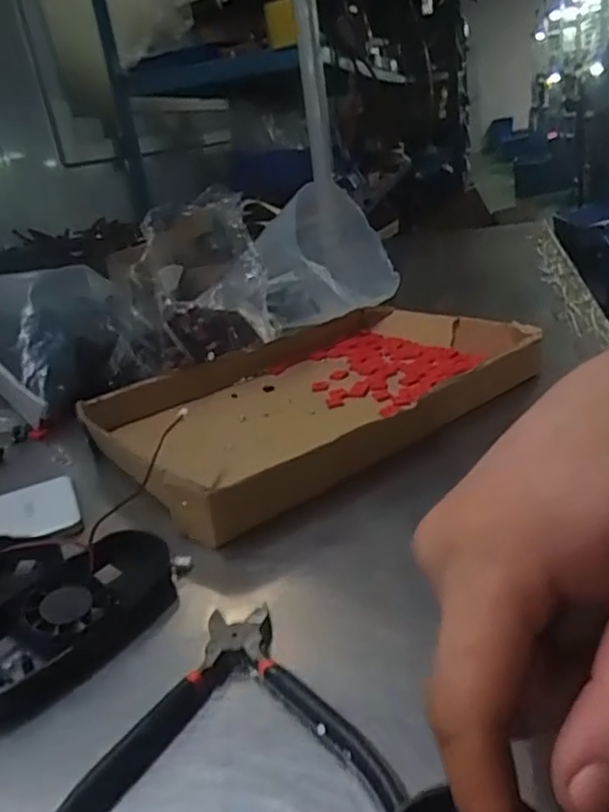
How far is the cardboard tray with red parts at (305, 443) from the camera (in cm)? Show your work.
Edge pixels: (121, 469), (541, 331)
Physical size ~ 35.1 cm
Apparent size = sqrt((541 - 121)**2 + (469 - 331)**2) = 442 px
Focal length ~ 640 px
Distance = focal length * physical size / apparent size = 640 * 35.1 / 442 = 50.8 cm
